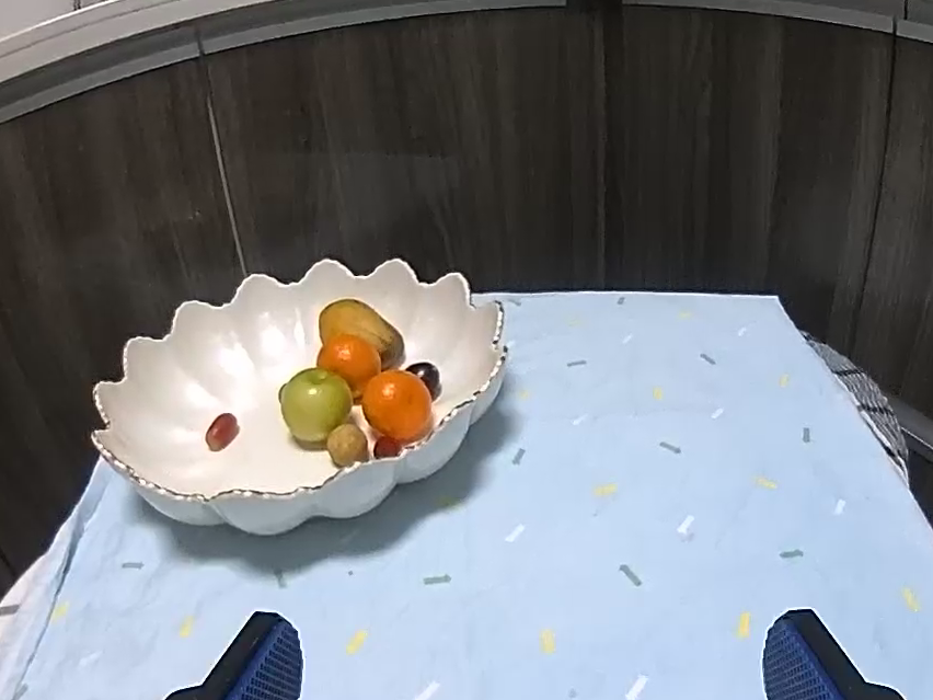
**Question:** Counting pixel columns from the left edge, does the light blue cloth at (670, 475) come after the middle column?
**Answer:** yes

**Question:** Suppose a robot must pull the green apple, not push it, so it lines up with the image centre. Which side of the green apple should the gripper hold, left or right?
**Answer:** right

